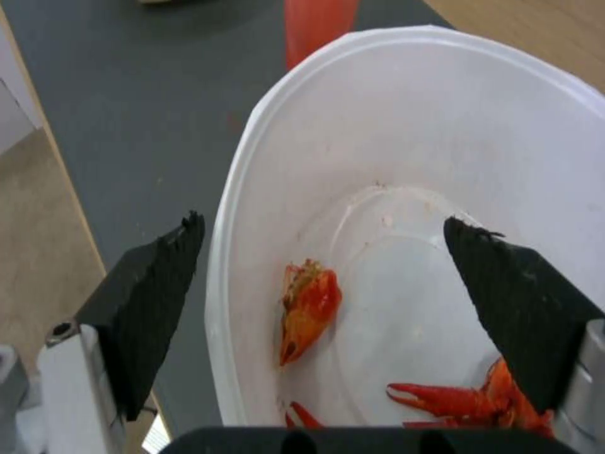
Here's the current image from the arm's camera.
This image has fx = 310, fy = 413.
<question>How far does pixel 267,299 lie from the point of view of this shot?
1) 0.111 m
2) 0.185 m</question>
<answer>2</answer>
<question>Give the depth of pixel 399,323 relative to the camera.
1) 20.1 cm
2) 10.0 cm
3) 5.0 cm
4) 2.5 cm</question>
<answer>1</answer>
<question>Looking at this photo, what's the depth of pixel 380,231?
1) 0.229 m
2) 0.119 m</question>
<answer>1</answer>
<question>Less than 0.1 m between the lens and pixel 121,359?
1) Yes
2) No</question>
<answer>1</answer>
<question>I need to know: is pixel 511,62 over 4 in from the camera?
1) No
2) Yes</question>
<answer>2</answer>
